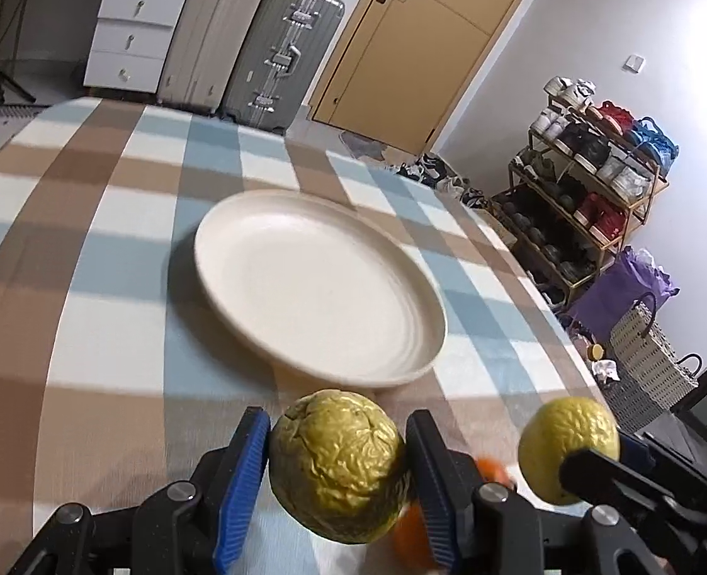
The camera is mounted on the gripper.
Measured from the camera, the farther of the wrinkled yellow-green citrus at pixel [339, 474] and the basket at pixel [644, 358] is the basket.
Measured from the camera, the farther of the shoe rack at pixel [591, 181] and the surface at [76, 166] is the shoe rack at pixel [591, 181].
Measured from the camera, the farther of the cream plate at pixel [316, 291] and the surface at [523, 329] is the surface at [523, 329].
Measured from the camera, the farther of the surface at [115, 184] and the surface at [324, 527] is the surface at [115, 184].
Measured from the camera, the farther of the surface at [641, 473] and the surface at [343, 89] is the surface at [343, 89].
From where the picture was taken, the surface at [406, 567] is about 18.5 cm away.
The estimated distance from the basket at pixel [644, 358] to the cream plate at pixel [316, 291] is 126.1 cm.
